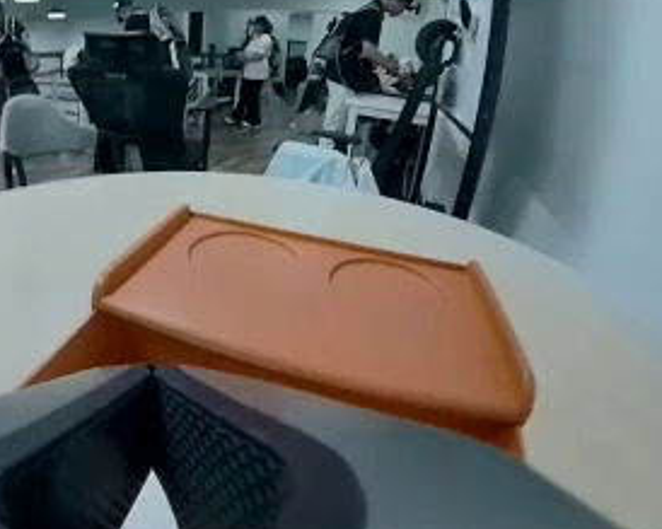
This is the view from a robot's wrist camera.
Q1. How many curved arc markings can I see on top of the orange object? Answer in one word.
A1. Two

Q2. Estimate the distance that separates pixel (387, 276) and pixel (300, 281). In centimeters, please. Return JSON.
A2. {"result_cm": 7.0}

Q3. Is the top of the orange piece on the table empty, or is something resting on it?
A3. The top of the orange piece is empty.

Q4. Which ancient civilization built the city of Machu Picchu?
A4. The Inca

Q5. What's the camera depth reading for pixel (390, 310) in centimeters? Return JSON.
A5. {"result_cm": 26.7}

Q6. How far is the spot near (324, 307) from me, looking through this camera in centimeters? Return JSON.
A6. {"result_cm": 25.4}

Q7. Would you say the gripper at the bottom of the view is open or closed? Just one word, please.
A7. Open

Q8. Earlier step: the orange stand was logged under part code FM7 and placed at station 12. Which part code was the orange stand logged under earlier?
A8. FM7

